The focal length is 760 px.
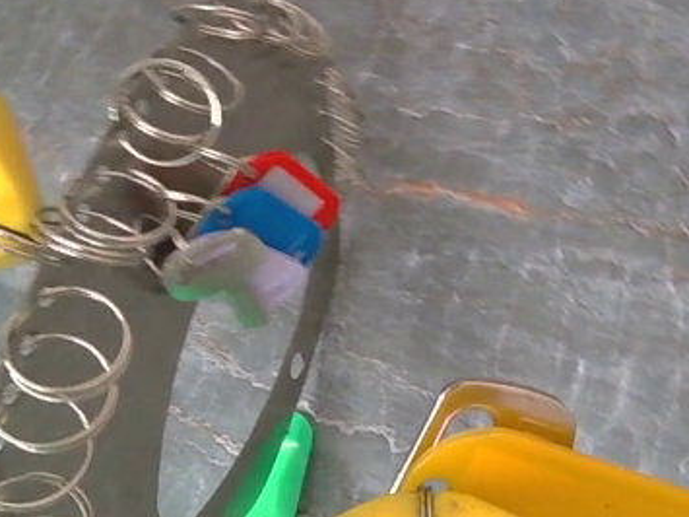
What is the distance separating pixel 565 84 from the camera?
0.827 ft

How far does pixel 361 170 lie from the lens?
0.280 metres

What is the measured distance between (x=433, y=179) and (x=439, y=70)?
44mm

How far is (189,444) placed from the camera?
280 mm

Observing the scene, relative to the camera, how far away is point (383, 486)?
241mm

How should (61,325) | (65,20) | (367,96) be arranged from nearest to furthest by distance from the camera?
(61,325), (367,96), (65,20)

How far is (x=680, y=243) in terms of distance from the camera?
8.63 inches

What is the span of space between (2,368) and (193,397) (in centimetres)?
13.8

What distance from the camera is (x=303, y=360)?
0.863ft

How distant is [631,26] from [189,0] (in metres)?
0.199

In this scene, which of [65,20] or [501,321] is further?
[65,20]

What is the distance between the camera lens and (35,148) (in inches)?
14.45

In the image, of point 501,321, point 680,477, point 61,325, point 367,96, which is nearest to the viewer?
point 61,325

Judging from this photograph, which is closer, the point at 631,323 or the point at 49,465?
the point at 49,465

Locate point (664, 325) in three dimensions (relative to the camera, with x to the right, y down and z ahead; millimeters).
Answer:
(94, 20, 215)

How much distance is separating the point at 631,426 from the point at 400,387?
0.244 ft

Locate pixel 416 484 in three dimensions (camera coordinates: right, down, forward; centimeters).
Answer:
(0.9, 2.9, 9.7)

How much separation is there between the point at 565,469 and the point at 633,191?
0.159 meters

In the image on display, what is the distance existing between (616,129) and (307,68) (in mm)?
105

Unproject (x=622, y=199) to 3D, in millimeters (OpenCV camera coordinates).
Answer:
(88, -19, 231)

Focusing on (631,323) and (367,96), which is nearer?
(631,323)

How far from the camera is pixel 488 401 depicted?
97mm

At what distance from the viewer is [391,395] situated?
249 millimetres
